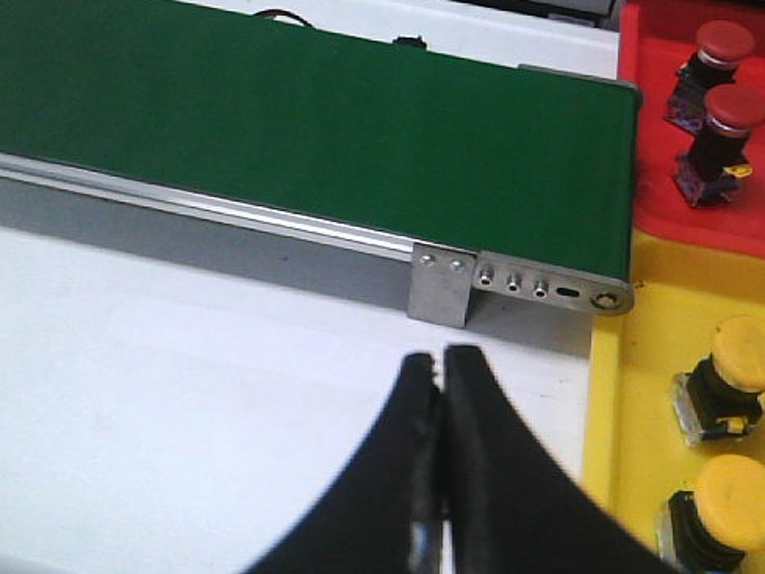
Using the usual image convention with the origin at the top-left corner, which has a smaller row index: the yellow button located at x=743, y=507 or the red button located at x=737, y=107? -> The red button.
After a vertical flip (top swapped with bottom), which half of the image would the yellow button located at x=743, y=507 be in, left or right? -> Right.
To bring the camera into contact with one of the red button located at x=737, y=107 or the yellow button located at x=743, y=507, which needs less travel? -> The yellow button.
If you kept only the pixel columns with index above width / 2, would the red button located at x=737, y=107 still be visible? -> Yes.
